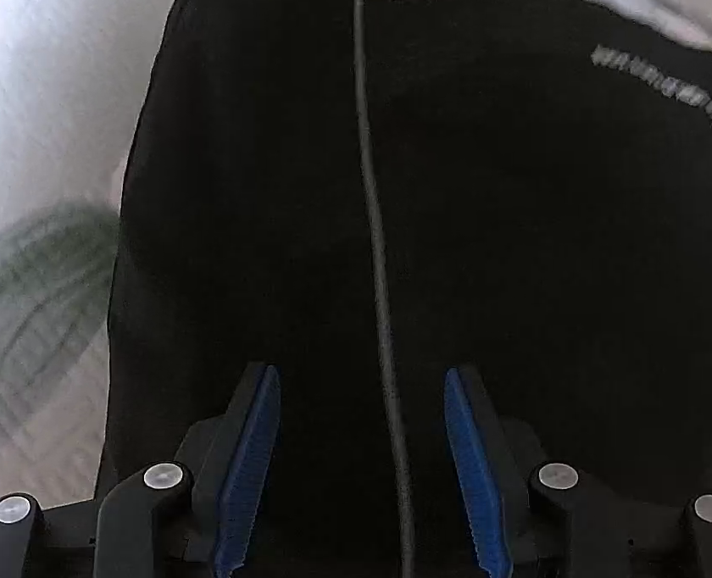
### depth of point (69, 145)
Approximately 225 millimetres.

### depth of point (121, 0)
Approximately 265 millimetres.

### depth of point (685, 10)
Approximately 513 millimetres.

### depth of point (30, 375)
Approximately 186 millimetres.

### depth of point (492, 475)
Approximately 80 millimetres.

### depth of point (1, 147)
Approximately 214 millimetres.

